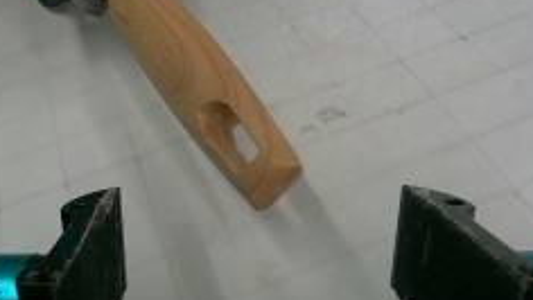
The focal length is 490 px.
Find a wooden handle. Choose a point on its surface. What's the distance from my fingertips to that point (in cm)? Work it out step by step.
Where the fingertips would meet: pixel (249, 232), depth ≈ 11.2 cm
Wooden handle: pixel (204, 89), depth ≈ 13.5 cm
Forward = object depth − fingertip depth = 13.5 − 11.2 = 2.3 cm
Right of the fingertips ≈ -1.1 cm
Down from the fingertips ≈ -3.8 cm
Straight-line distance = √(forward² + right² + down²) = √(2.3² + (-1.1)² + (-3.8)²) = 4.6 cm
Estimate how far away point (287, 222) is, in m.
0.139
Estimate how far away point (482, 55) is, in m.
0.161
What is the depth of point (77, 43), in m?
0.202
